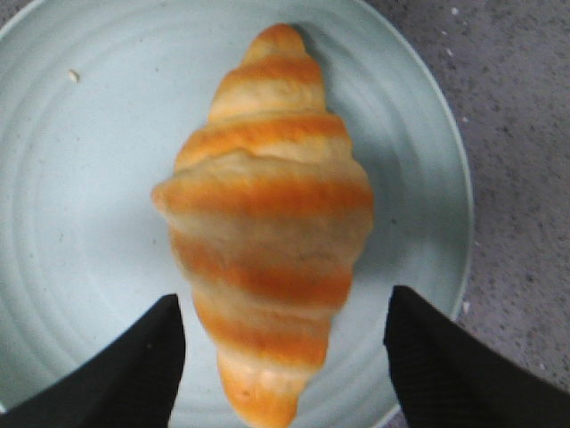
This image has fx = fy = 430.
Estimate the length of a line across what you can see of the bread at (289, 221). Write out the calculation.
Actual size: about 7.5 cm
Endpoints: (178, 264), (370, 191)
Size in pixels = sqrt((370 - 178)^2 + (264 - 191)^2) = 205 px
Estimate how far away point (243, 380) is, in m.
0.16
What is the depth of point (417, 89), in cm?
17.8
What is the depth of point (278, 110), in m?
0.16
